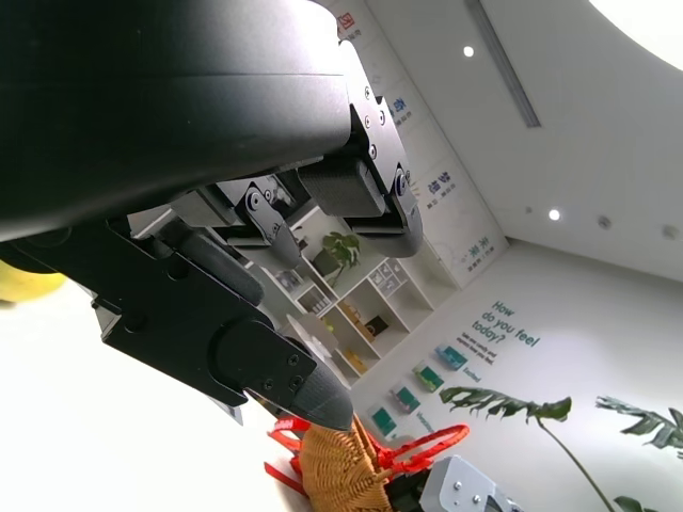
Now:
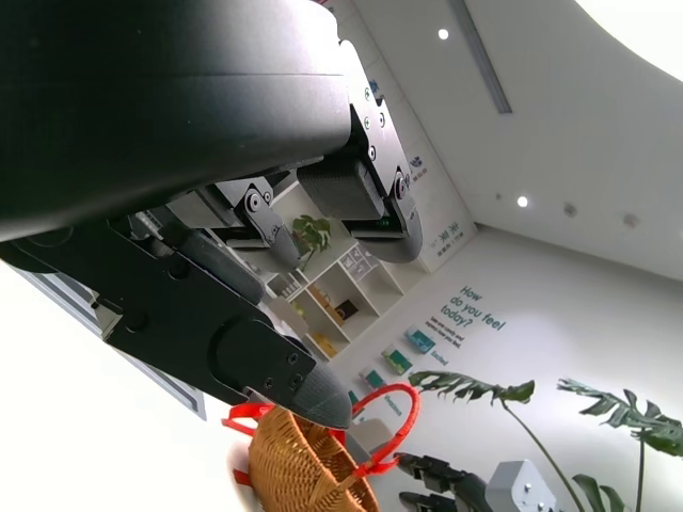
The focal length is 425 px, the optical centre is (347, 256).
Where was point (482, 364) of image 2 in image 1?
[515, 380]
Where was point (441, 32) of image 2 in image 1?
[466, 49]
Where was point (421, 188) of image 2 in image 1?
[449, 202]
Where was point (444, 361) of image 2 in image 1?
[476, 377]
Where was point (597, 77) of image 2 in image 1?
[627, 87]
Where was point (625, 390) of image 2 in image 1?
[671, 409]
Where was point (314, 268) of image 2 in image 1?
[344, 284]
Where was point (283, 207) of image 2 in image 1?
[312, 225]
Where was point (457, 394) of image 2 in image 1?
[490, 411]
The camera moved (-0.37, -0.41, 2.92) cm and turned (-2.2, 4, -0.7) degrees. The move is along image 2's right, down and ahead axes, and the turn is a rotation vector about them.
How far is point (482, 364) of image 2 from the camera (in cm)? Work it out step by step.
Same point in image 1: (515, 380)
Lens distortion: small
Without the rotation = (515, 380) rotated by (2.2, -4, 0.7) degrees = (479, 361)
Shift in x = 479 − 482 = -3 px, too small to triangulate
Estimated depth ≈ 326.1 cm
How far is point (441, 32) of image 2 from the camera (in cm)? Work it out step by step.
Same point in image 1: (466, 49)
Lens distortion: small
Without the rotation = (466, 49) rotated by (2.2, -4, 0.7) degrees = (439, 34)
Shift in x = 439 − 441 = -2 px, too small to triangulate
Estimated depth ≈ 297.7 cm
